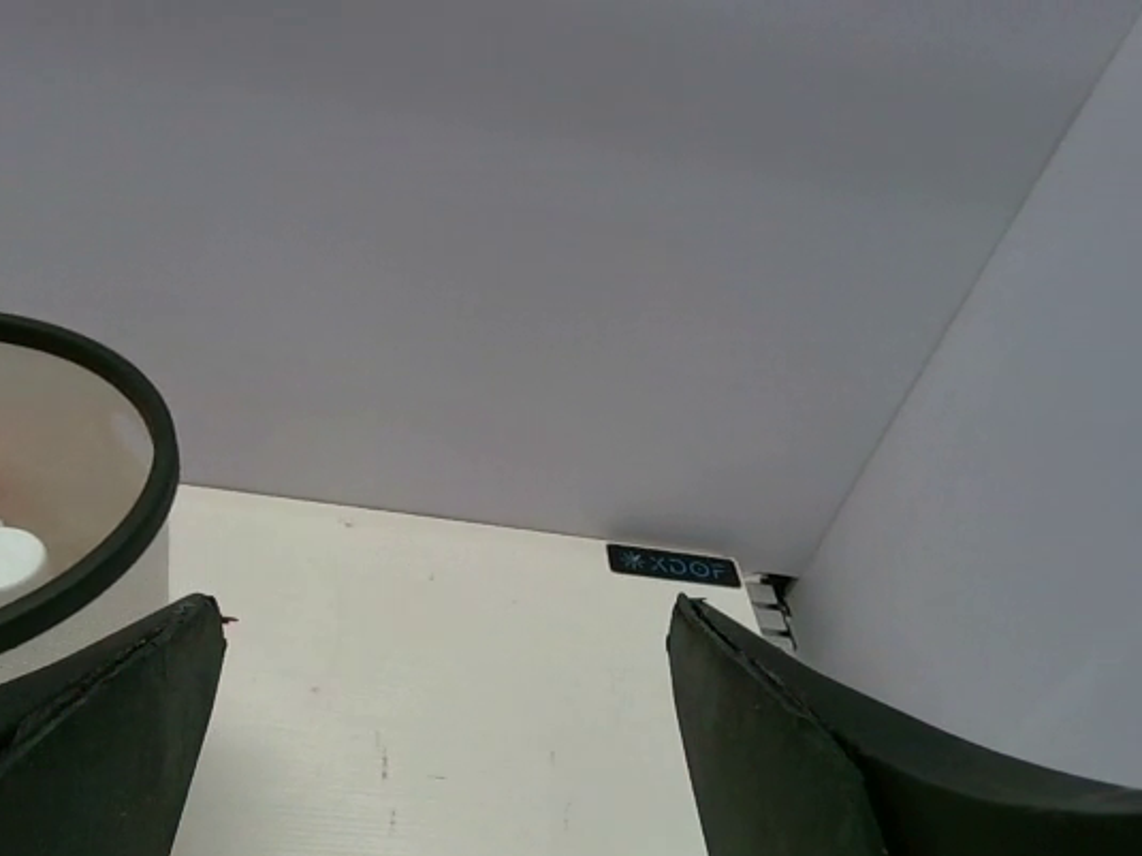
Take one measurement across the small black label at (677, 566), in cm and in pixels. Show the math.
True size ~ 11.1 cm
Edge pixels: (610, 558), (739, 574)
Apparent size = sqrt((739 - 610)**2 + (574 - 558)**2) = 130 px
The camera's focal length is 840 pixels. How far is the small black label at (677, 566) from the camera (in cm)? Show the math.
Depth = focal length * true size / apparent size = 840 * 11.1 / 130 = 71.7 cm
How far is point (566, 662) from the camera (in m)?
0.586
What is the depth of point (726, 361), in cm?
58.1
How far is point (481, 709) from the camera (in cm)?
54.4
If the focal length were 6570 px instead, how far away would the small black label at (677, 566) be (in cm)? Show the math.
Depth = focal length * true size / apparent size = 6570 * 11.1 / 130 = 561.0 cm
